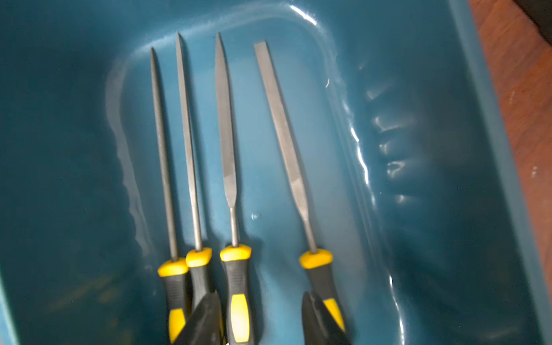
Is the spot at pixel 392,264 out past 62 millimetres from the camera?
Yes
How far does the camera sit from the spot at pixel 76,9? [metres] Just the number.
0.098
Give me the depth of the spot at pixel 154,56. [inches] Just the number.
4.9
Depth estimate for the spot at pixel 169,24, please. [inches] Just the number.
4.9
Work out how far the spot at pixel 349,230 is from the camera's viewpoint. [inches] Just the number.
5.1
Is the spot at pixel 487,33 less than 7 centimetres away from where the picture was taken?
No
